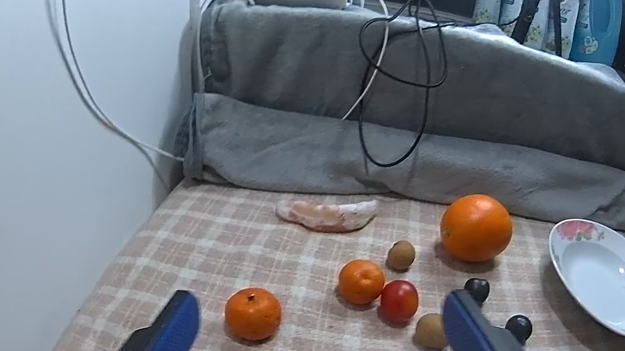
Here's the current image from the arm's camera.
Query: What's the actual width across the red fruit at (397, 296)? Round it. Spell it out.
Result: Three centimetres
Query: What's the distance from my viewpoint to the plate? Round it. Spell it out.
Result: Twenty-eight centimetres
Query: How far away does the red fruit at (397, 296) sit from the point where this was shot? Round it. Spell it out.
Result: Twenty-five centimetres
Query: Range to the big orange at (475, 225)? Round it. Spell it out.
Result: Twenty-nine centimetres
